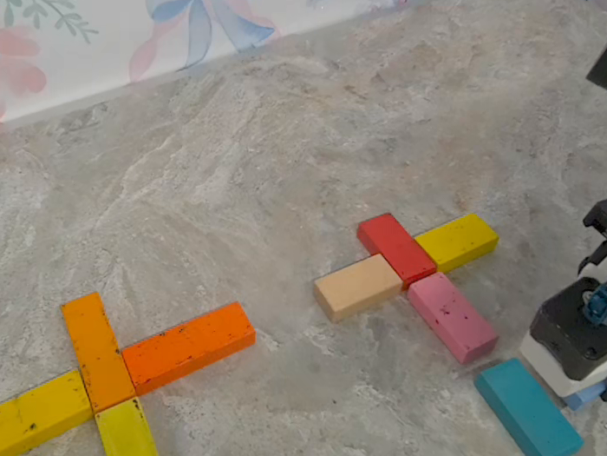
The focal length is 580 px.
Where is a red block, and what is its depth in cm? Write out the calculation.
Position in the image: (389, 241)
Opposite edges: (368, 220), (422, 277)
Size in the image = sqrt((422 - 368)^2 + (277 - 220)^2) = 79 px
True size ≈ 6.0 cm
Depth = focal length * true size / size in the image = 580 * 6.0 / 79 = 44.1 cm
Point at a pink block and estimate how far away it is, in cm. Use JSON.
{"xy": [441, 303], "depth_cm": 41.4}
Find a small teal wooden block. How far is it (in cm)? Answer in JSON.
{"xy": [534, 419], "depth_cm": 35.4}
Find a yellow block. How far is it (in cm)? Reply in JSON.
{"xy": [8, 430], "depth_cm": 35.7}
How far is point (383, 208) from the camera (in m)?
0.499
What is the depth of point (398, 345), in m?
0.409
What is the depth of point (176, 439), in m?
0.365
